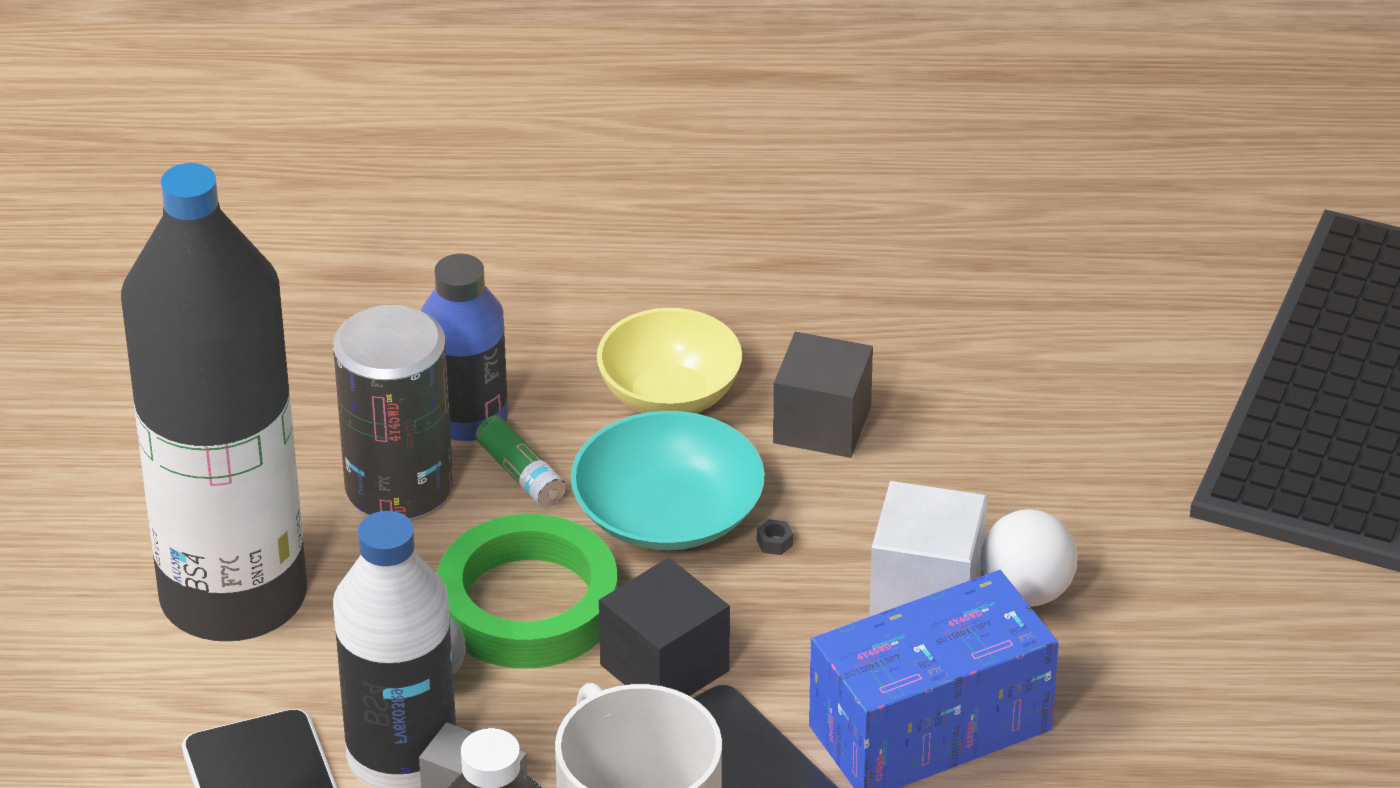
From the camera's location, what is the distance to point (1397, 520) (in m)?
2.494

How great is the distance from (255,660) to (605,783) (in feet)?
0.814

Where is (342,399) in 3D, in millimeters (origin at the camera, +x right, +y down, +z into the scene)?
(-211, 3, 2469)

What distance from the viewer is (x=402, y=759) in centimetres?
233.5

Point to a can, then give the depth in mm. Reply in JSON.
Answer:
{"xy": [393, 411], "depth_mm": 2454}

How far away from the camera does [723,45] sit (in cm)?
287.1

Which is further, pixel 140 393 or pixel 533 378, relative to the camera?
pixel 533 378

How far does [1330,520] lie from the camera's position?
2.493 metres

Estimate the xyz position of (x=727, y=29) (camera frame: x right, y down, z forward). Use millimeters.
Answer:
(19, -252, 2885)

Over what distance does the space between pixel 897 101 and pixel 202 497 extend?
2.197 feet

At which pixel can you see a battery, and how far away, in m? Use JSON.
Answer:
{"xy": [520, 461], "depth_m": 2.529}

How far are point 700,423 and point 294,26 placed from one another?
1.713ft

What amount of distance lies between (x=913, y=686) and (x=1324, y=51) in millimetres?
747

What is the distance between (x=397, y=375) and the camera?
243.7cm

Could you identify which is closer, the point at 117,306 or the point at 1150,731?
the point at 1150,731

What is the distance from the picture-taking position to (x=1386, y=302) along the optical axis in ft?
8.663

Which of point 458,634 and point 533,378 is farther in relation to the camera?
point 533,378

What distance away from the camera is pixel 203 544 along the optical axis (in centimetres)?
239.1

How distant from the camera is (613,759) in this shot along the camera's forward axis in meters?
2.298
